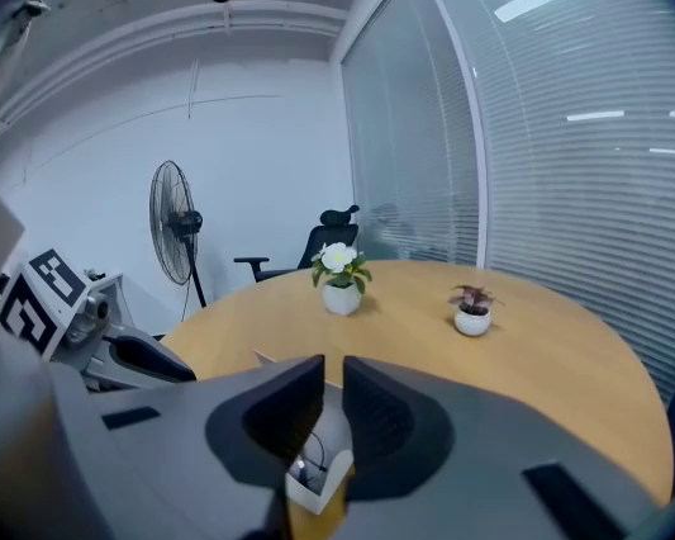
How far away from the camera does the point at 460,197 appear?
26.51 inches

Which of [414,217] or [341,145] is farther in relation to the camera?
[341,145]

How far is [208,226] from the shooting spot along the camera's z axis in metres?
1.38

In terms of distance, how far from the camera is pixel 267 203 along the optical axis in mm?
1477

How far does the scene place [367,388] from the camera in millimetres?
82

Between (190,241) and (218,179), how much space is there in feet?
1.98

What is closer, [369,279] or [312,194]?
[369,279]

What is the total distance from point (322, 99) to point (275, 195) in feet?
3.35

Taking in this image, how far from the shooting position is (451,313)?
36.1cm

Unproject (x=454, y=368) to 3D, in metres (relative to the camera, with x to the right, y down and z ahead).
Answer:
(0.162, 0.139, 0.227)

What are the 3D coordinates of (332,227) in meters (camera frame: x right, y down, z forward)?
(-0.036, -0.302, 1.335)

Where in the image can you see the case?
(318, 479)

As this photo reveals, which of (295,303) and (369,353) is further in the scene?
(295,303)

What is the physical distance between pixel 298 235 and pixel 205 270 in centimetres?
85.7

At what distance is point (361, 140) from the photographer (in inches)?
48.95

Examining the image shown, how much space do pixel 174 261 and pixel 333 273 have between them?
1.28 meters

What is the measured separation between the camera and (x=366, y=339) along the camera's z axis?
0.32m

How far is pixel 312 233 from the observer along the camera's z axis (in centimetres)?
150.2
